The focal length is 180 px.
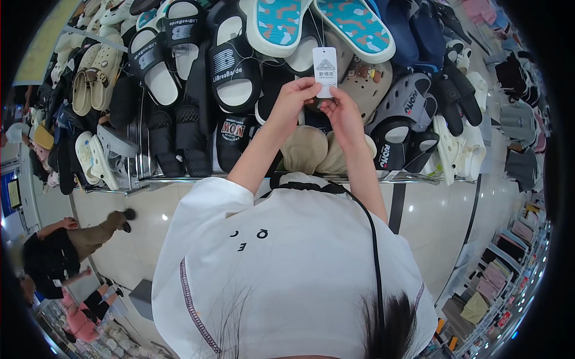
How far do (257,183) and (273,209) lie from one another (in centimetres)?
9.4

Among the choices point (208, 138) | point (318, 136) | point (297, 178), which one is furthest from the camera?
point (208, 138)

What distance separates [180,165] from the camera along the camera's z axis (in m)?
0.586

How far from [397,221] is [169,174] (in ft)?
5.534

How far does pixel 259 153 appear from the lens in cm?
30.8

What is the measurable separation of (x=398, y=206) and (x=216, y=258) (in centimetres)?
161.8

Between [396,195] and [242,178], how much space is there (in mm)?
1493

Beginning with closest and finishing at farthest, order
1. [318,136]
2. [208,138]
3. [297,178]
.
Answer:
[318,136]
[297,178]
[208,138]

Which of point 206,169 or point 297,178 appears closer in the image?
point 297,178

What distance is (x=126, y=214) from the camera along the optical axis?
1.393 m

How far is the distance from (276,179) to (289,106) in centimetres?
20.5

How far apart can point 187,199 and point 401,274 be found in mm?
349

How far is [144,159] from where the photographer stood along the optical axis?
0.600m

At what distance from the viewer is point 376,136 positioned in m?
0.456

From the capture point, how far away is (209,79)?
0.360m

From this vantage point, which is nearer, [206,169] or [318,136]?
[318,136]

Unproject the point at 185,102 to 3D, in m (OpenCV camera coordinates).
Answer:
(-0.297, -0.252, 0.506)

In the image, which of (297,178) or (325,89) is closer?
(325,89)

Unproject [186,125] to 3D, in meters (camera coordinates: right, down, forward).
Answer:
(-0.277, -0.169, 0.498)

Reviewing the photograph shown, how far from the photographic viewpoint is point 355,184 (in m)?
0.321

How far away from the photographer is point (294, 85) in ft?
0.941

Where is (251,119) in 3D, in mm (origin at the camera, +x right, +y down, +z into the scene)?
(-67, -161, 466)

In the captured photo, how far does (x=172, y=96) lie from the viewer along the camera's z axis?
1.480ft
